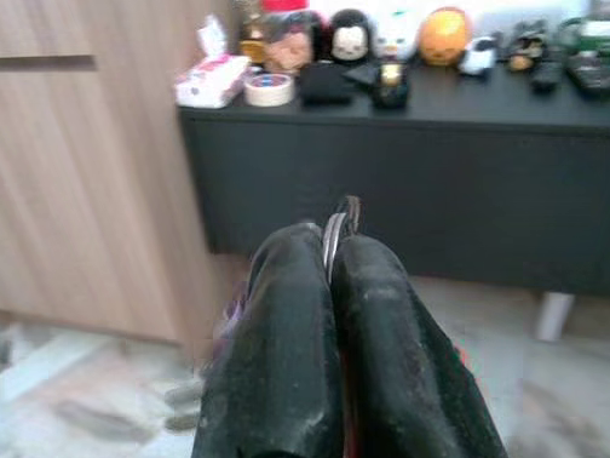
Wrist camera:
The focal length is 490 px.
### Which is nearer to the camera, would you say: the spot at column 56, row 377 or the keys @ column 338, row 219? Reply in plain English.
From the camera's viewpoint, the closer of the spot at column 56, row 377 and the keys @ column 338, row 219 is the keys @ column 338, row 219.

